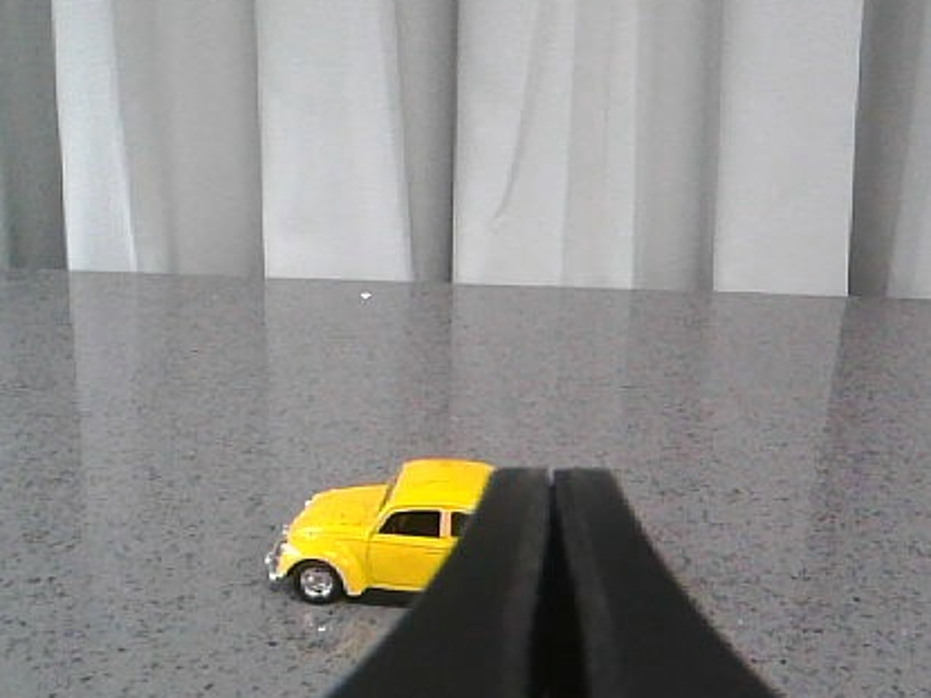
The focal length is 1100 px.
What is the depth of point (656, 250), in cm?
78.4
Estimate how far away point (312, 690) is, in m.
0.333
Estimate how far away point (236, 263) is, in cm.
78.3
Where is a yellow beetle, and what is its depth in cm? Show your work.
Pixel: (389, 533)
Edge pixels: (375, 486), (389, 588)
Span in the image = sqrt((389 - 375)^2 + (588 - 486)^2) = 103 px
True span: about 3.8 cm
Distance from the camera = focal length * true span / span in the image = 1100 * 3.8 / 103 = 40.6 cm
